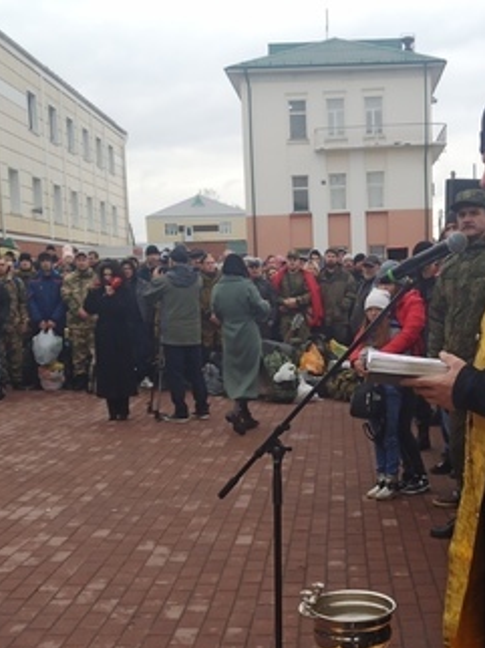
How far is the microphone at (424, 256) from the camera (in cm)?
309.6
